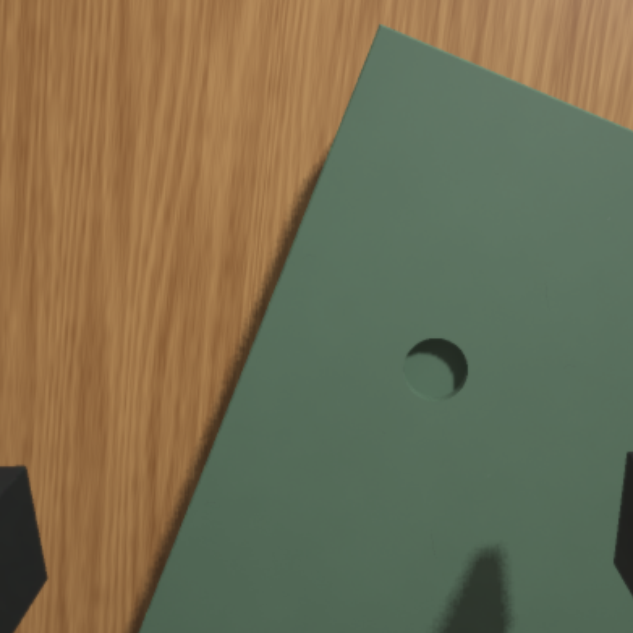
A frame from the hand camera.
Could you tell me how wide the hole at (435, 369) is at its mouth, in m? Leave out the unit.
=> 0.014
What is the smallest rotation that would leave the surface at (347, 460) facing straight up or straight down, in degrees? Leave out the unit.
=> 0
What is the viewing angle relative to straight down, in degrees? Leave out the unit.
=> 10
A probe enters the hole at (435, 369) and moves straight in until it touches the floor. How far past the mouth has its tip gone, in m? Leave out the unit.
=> 0.004
